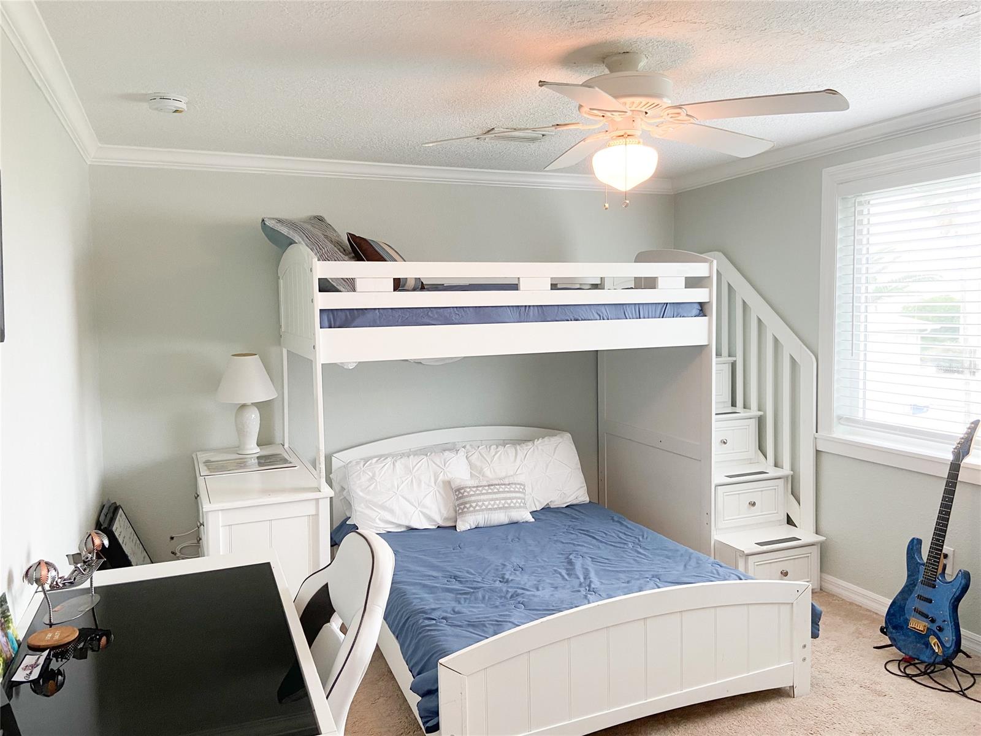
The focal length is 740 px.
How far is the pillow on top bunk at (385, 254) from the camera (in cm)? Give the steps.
Opposite edges: (349, 233), (419, 290)
True size ≈ 44.7 cm
Apparent size = √((419 − 349)² + (290 − 233)²) = 90 px
Distance = focal length × true size ÷ apparent size = 740 × 44.7 ÷ 90 = 367.5 cm
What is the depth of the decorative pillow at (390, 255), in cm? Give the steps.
Opposite edges: (348, 233), (419, 290)
True size ≈ 44.9 cm
Apparent size = √((419 − 348)² + (290 − 233)²) = 91 px
Distance = focal length × true size ÷ apparent size = 740 × 44.9 ÷ 91 = 365.1 cm
